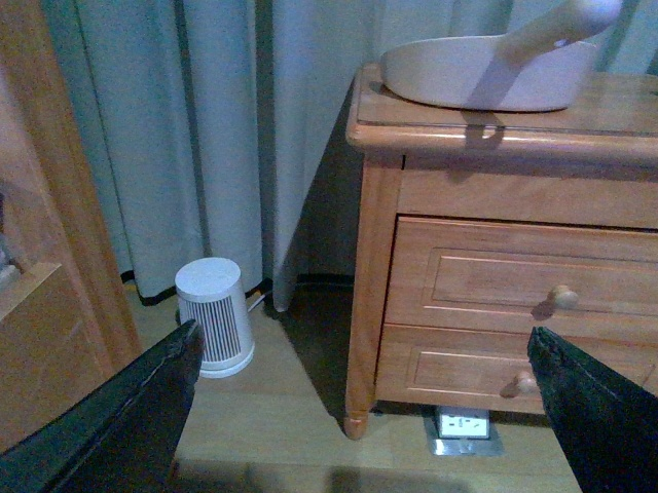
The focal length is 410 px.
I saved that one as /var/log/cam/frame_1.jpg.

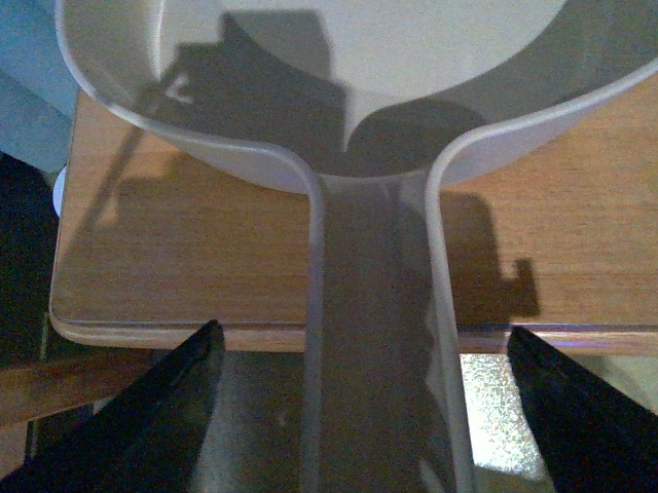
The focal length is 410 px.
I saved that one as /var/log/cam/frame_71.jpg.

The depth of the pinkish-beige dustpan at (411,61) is 6.8 inches.
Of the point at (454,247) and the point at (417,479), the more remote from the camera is the point at (454,247).
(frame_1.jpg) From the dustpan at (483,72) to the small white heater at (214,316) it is 21.2 inches.
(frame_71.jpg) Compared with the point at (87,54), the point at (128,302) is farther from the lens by 1.3 inches.
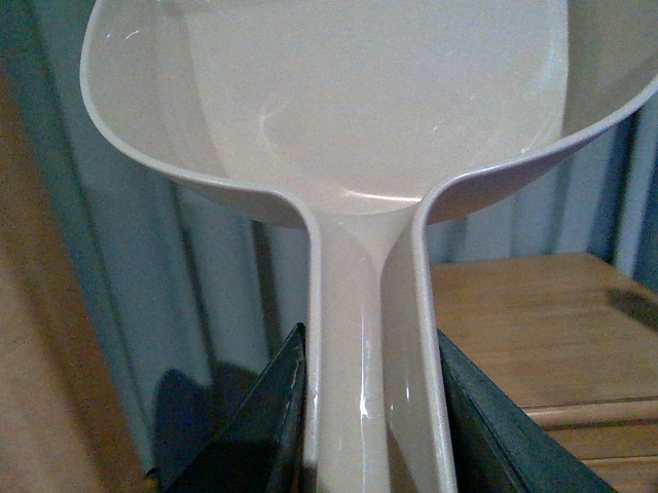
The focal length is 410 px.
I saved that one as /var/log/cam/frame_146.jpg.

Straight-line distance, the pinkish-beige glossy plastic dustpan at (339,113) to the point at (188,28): 3.5 inches.
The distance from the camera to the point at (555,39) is 6.7 inches.
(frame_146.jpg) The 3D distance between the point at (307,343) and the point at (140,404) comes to 33.6 inches.
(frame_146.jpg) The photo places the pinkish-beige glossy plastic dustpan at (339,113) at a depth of 7.1 inches.
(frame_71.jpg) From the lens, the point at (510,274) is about 5.9 inches away.
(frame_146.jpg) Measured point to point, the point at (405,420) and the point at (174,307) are 28.5 inches apart.
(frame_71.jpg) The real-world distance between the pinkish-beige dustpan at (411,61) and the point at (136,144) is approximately 5.0 inches.
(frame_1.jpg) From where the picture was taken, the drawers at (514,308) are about 17.7 inches away.
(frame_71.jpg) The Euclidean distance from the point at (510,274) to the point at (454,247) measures 0.9 inches.
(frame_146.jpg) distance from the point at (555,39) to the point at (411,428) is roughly 6.8 inches
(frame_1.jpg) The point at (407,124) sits 14.1 inches from the camera.
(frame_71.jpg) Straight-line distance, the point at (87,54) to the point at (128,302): 3.7 inches.
